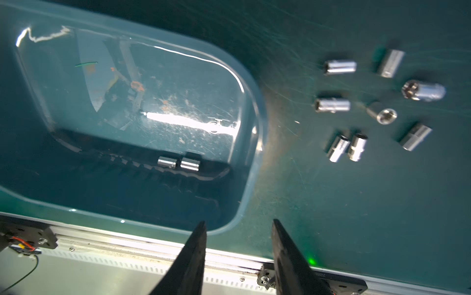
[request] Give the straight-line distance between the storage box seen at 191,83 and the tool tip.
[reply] 5.1in
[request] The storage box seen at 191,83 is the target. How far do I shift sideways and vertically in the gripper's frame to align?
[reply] 1.8in left, 2.5in up
